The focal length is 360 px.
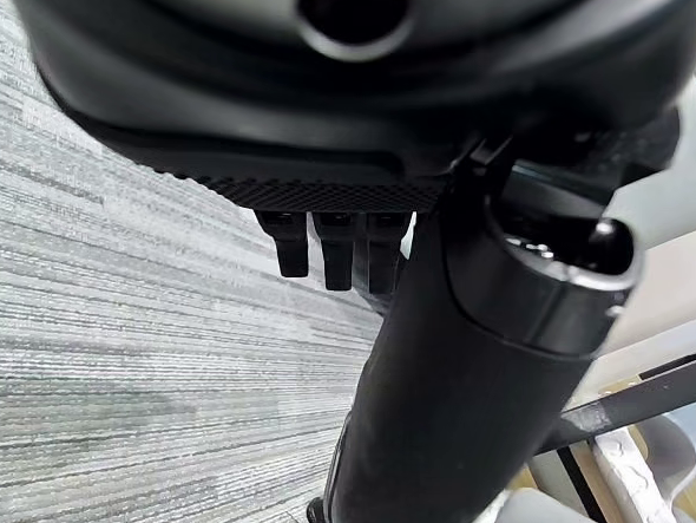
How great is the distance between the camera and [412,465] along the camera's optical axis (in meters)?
0.08

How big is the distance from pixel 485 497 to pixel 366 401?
36 millimetres

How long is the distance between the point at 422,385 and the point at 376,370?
0.01 m

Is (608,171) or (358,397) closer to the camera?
(608,171)

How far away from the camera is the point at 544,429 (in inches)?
2.72

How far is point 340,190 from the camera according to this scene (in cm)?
7.2

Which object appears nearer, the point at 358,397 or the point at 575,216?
the point at 575,216

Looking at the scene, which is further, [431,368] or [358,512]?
[358,512]

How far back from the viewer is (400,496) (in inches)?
3.46

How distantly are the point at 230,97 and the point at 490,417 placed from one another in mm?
70

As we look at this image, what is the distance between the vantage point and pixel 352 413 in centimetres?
9.8

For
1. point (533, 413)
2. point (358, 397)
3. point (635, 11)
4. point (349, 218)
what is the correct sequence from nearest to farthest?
point (635, 11), point (533, 413), point (358, 397), point (349, 218)

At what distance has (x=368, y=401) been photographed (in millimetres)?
86

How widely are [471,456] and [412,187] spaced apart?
0.06 m

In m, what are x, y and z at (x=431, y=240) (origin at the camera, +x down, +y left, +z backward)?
(-0.004, -0.016, -0.066)

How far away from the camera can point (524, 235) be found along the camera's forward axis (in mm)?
60

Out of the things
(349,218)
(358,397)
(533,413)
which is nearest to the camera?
(533,413)

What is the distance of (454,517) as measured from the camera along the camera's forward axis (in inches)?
3.45

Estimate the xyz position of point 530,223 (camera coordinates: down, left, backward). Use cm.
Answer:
(-0.6, -3.1, -6.0)

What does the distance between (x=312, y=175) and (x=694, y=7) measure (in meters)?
0.06

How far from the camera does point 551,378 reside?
6.1cm

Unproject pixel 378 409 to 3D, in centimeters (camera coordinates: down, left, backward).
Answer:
(3.4, -0.7, -8.2)
